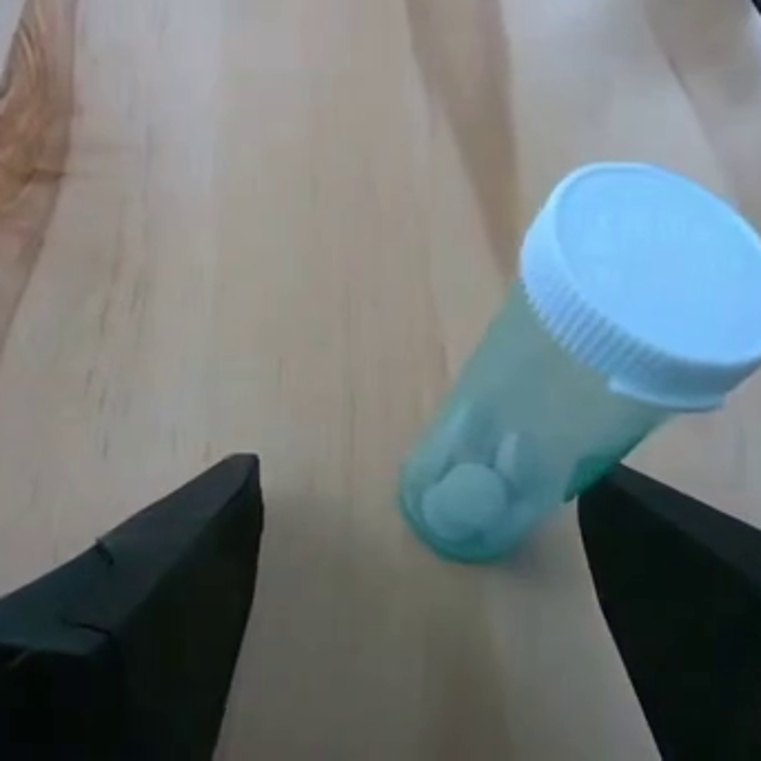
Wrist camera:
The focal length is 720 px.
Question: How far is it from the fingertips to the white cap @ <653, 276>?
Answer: 5 cm in a straight line.

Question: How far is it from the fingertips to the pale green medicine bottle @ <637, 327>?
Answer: 5 cm in a straight line.

